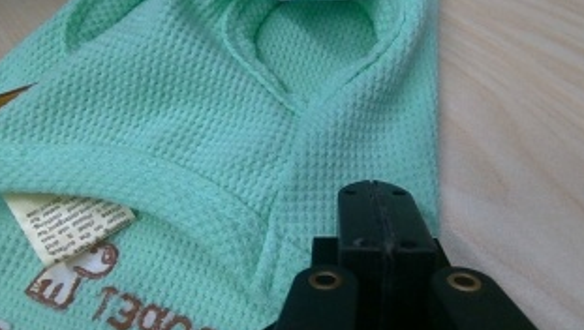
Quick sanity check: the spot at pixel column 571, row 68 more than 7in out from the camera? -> No
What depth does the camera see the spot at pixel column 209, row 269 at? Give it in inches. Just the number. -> 3.8
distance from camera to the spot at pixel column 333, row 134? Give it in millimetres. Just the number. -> 103
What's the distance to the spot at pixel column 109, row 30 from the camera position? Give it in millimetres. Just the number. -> 133
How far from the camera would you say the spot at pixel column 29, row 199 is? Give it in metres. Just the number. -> 0.112
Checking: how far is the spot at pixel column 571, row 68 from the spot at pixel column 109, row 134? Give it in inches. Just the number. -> 5.7
